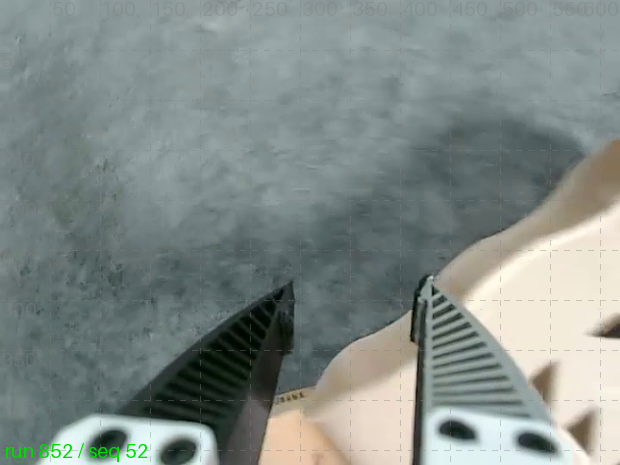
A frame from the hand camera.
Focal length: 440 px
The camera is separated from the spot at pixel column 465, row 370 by 3.6 inches.
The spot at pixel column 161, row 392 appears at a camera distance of 3.5 inches.
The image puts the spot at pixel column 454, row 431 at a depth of 3.0 inches.
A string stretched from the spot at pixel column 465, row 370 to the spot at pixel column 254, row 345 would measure 1.9 inches.
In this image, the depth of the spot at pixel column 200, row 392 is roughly 3.6 inches.
